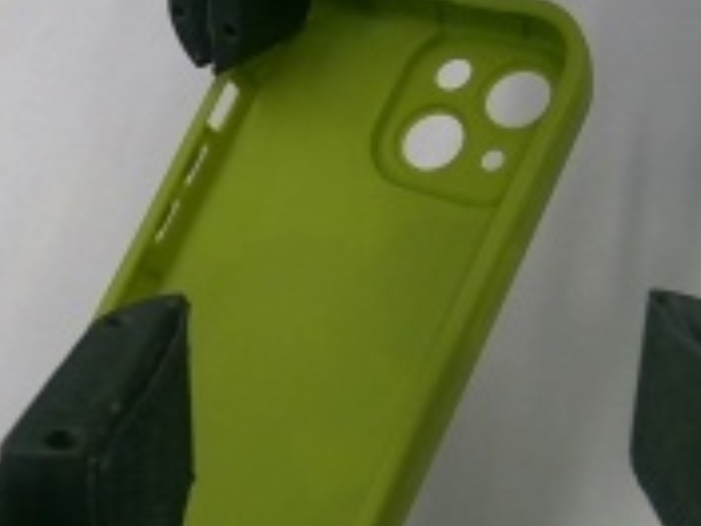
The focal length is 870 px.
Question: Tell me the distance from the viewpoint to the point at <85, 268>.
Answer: 32.0cm.

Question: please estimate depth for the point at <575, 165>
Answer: 25.4cm.

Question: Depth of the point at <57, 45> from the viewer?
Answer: 41.5cm.

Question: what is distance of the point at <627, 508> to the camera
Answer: 19.7cm.

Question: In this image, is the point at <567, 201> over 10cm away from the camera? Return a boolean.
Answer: True

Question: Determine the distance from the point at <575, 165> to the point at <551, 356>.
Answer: 6.1cm.

